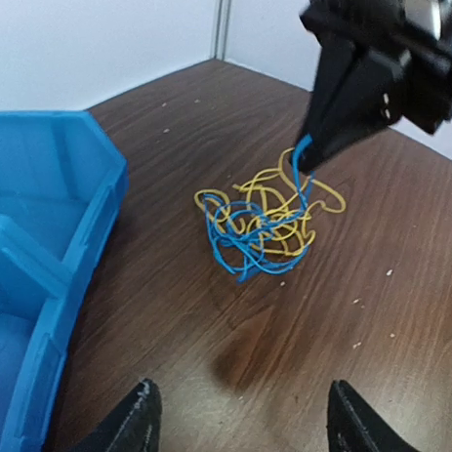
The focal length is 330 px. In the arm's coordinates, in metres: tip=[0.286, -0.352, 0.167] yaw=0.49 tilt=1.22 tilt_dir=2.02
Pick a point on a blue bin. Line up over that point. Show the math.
Blue bin: at (22, 190)
Where the gripper would land: (220, 451)
Gap right in the image ~ -0.252 m
Gap up in the image ~ 0.237 m
Image right, in the arm's axes = (cos(yaw), sin(yaw)) = (cos(0.49), sin(0.49)) = (0.882, 0.471)
Image up, in the arm's axes = (-sin(yaw), cos(yaw)) = (-0.471, 0.882)
Move = gap right * image right + gap up * image up = -0.252 * (0.882, 0.471) + 0.237 * (-0.471, 0.882) = (-0.334, 0.090) m
Target = tip + move = (0.286, -0.352) + (-0.334, 0.090) = (-0.048, -0.262) m
Distance to move = sqrt((-0.334)**2 + 0.090**2) = 0.346 m
Lined up before the move (within 0.02 m)? 0.346 >= 0.02, so no
